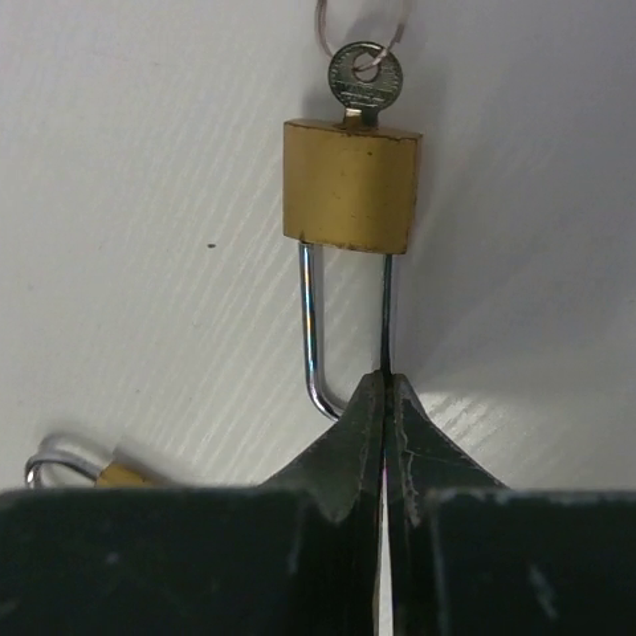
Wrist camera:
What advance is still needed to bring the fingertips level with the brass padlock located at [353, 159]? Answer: 18 millimeters in the pointing direction.
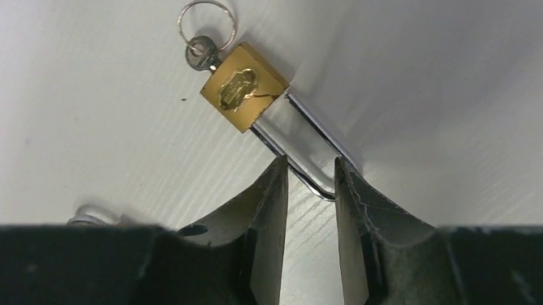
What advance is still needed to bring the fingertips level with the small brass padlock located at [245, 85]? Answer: 21 millimeters in the pointing direction.
